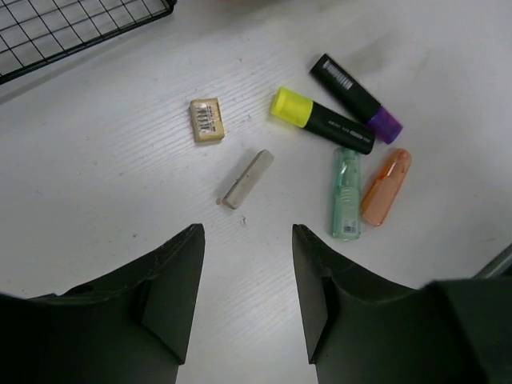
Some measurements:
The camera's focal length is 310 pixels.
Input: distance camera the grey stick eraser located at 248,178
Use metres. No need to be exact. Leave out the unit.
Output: 0.25
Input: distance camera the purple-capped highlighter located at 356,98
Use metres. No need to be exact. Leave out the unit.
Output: 0.29
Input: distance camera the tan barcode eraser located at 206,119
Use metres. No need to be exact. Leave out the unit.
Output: 0.25
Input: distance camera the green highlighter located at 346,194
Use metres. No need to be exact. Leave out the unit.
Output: 0.29
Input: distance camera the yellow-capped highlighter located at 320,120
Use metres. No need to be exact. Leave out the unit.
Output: 0.28
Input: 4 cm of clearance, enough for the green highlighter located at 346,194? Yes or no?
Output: yes
